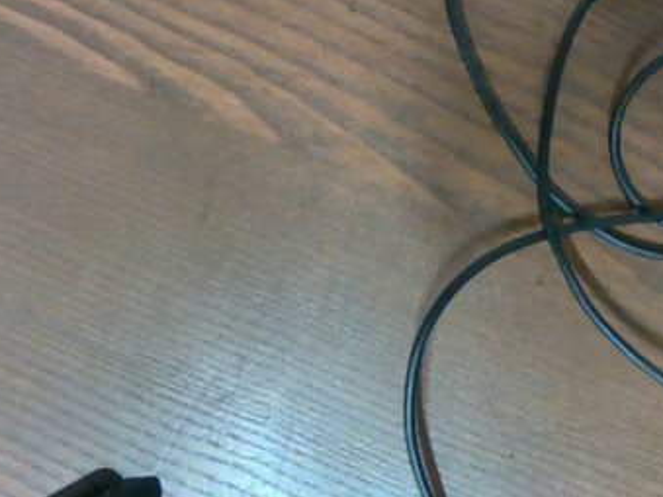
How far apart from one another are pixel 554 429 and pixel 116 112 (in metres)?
0.226

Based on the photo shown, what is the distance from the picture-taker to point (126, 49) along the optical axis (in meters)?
0.284

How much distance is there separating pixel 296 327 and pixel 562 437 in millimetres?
121

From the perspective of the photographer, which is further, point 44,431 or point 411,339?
point 44,431

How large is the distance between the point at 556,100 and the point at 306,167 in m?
0.109

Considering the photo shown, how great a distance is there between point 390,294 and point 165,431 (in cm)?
11.0

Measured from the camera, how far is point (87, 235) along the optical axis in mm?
285

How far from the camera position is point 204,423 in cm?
27.6

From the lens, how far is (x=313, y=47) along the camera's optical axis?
27.3cm

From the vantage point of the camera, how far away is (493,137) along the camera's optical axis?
0.261m

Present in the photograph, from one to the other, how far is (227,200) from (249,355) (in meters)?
0.065

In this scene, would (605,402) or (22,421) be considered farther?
(22,421)

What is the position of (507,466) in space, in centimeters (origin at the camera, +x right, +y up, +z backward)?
(7.4, -9.2, -25.7)

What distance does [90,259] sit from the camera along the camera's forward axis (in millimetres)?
284

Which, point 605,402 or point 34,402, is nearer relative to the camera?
point 605,402

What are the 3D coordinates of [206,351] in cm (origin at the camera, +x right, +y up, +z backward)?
(-5.0, -4.3, -27.6)

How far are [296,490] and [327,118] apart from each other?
0.156 m

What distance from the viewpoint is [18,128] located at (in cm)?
29.0

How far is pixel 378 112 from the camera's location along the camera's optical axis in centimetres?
26.8

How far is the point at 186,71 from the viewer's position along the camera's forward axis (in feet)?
0.920

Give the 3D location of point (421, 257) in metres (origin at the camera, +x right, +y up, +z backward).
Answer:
(0.038, -0.004, -0.264)
